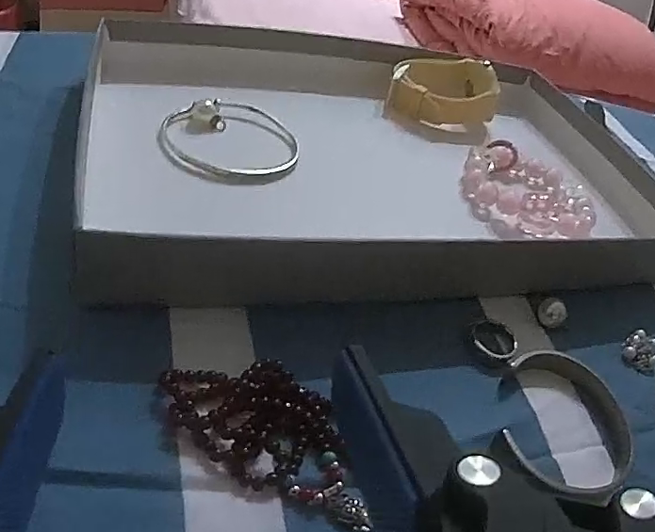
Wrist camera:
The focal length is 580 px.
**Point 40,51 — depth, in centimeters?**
about 33.1 centimeters

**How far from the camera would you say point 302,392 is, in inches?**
about 7.2 inches

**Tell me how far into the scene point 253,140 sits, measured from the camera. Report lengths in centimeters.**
about 29.8 centimeters

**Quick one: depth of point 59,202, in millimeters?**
about 227 millimeters

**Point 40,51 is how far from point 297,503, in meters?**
about 0.328 meters

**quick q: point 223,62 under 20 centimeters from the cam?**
no

